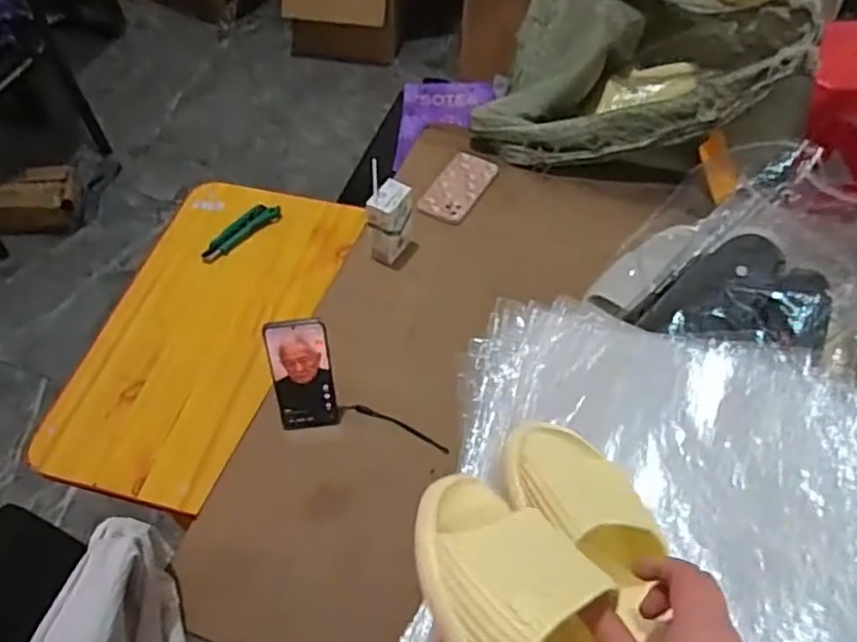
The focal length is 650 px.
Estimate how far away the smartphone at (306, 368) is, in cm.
83.2
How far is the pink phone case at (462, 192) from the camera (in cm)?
111.4
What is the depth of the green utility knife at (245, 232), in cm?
108.4
